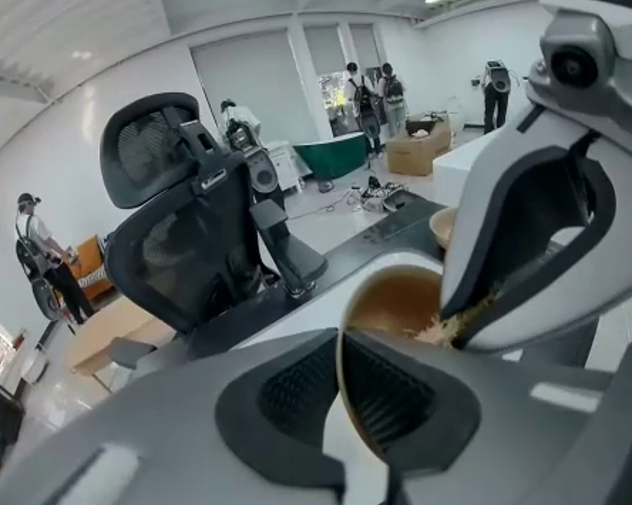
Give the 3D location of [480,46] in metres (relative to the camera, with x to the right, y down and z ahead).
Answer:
(2.827, -3.562, 2.062)

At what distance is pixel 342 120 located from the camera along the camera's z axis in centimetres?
329.0

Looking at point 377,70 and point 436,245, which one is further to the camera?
point 377,70

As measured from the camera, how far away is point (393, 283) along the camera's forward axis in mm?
142

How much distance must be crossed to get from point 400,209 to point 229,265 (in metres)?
0.528

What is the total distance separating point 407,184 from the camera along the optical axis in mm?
2275

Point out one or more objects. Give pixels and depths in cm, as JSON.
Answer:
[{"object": "bowl", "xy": [389, 300], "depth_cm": 14.5}]

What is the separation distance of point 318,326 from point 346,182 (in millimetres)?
2735

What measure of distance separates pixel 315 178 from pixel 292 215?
3.248 ft

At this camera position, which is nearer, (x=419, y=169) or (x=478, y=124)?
(x=419, y=169)

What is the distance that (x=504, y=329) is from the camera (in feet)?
0.202

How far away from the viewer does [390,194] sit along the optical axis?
6.316 feet

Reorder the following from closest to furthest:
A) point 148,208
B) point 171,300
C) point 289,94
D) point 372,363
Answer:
point 372,363 < point 148,208 < point 171,300 < point 289,94

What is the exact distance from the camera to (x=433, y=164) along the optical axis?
47.33 inches

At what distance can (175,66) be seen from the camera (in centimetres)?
200.9

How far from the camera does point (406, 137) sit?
2327 millimetres

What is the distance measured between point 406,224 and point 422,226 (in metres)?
0.040

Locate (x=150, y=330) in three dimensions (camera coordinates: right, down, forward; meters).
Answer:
(-0.929, 0.459, 1.057)
